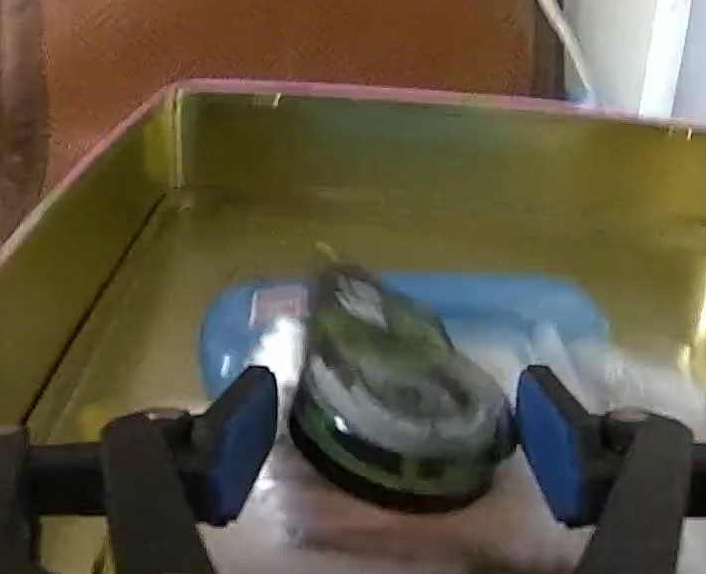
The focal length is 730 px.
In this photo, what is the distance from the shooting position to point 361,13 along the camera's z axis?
0.438 meters

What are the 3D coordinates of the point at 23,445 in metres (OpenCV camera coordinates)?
(-0.042, 0.021, 0.088)

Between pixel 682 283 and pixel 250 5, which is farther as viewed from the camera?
pixel 250 5

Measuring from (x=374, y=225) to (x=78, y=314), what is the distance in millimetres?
155

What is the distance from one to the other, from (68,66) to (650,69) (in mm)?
420

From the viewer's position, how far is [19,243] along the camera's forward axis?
0.216m

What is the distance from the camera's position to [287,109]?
1.151 ft

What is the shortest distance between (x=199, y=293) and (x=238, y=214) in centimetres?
7.2

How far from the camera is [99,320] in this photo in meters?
0.282

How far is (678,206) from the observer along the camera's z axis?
363 millimetres

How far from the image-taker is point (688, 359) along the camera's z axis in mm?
297

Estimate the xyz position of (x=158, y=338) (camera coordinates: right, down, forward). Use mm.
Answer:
(-75, 21, 281)

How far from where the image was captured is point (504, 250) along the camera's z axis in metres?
0.360

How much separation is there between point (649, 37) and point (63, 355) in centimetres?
47.2

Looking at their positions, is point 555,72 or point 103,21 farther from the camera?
point 555,72

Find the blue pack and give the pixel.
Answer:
(515,310)

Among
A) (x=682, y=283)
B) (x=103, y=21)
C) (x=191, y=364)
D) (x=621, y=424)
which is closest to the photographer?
(x=621, y=424)

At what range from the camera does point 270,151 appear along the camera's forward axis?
14.26 inches
